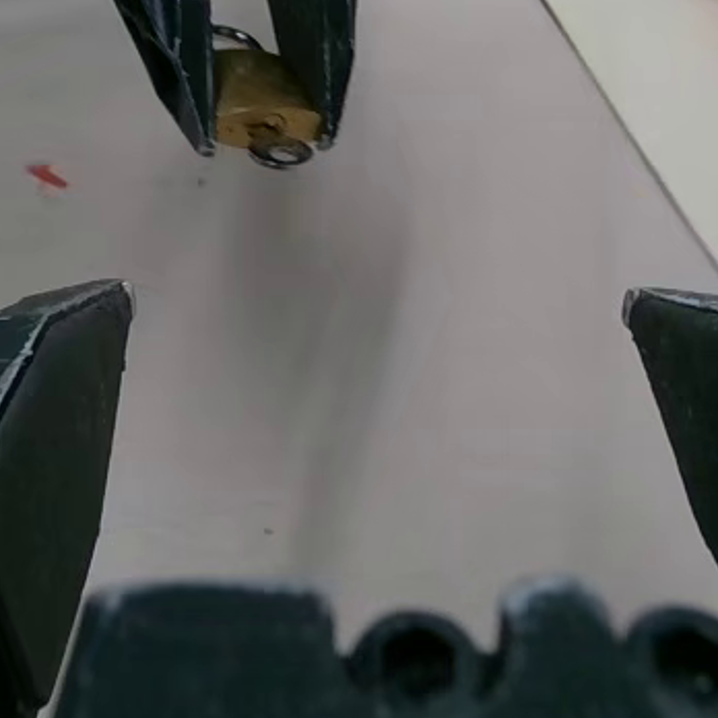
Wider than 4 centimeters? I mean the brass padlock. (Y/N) N.
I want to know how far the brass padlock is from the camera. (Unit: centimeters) About 15.8 centimeters from the camera.
